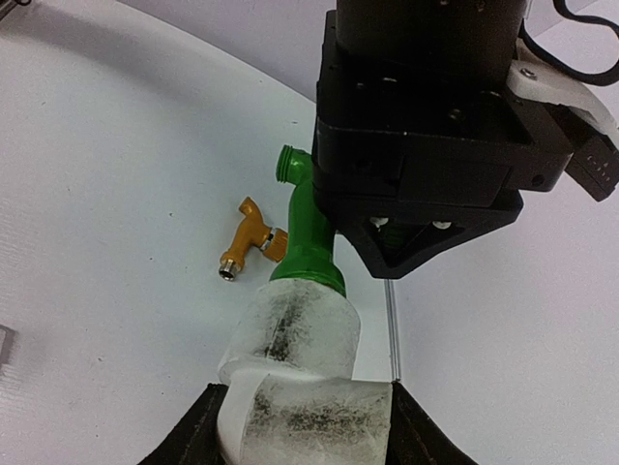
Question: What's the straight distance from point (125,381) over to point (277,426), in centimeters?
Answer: 26.4

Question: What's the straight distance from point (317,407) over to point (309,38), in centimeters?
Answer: 58.5

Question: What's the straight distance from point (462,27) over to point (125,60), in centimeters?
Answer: 46.3

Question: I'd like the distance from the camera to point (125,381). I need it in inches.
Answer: 10.0

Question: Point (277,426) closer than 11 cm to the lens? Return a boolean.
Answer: True

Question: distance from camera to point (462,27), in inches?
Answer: 2.5

